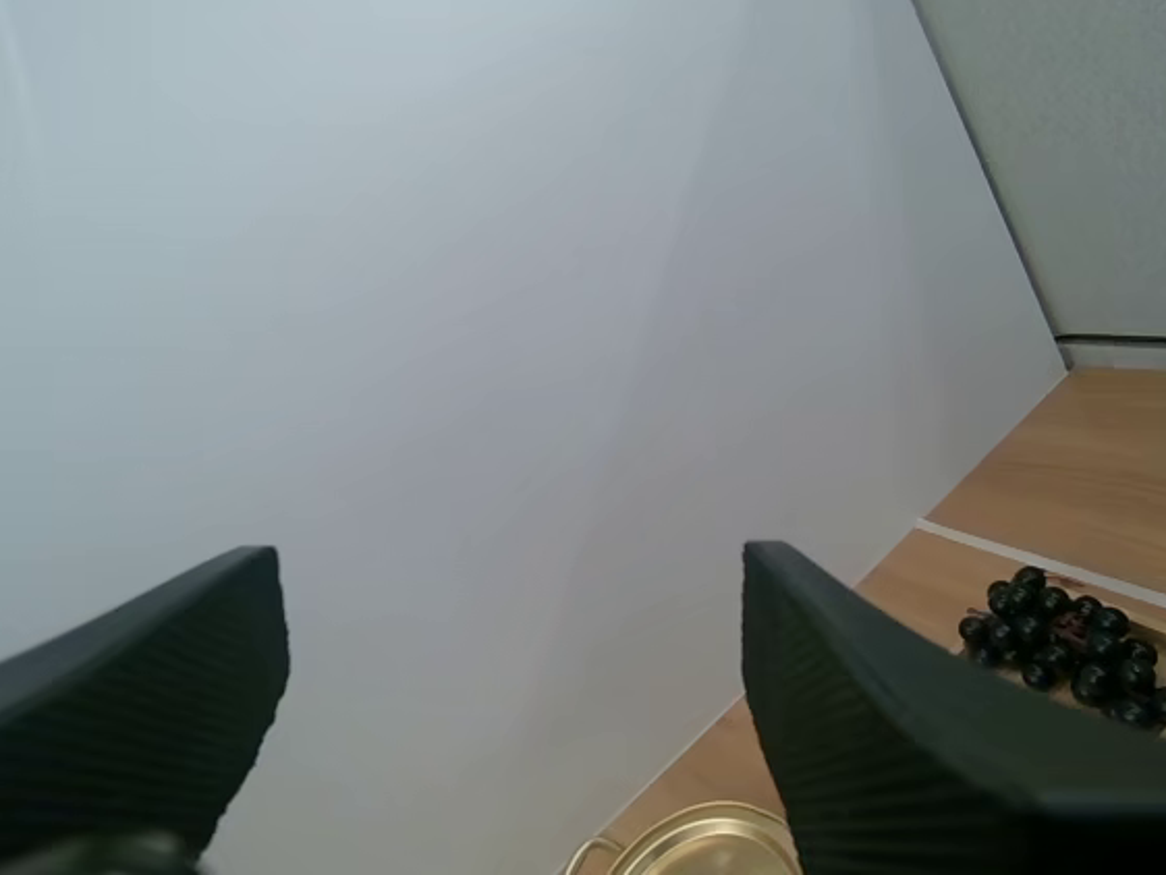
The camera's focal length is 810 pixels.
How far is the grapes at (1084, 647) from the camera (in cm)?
56.0
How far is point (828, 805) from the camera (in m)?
0.083
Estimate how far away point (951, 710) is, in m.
0.066
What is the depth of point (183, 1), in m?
0.504
